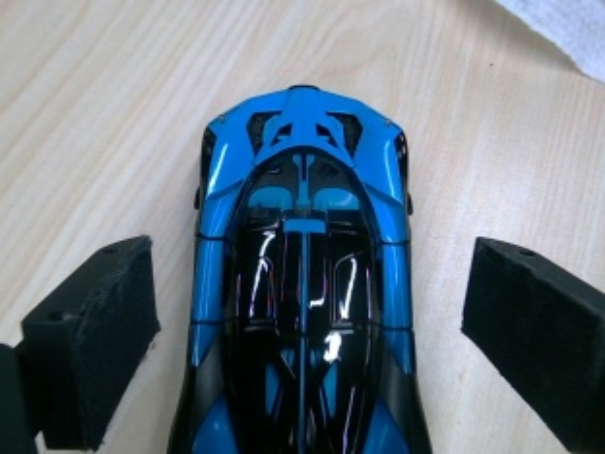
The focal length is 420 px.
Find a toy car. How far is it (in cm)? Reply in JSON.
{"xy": [299, 396], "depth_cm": 10.3}
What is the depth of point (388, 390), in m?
0.108
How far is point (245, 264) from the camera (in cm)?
11.8
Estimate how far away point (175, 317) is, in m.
0.142
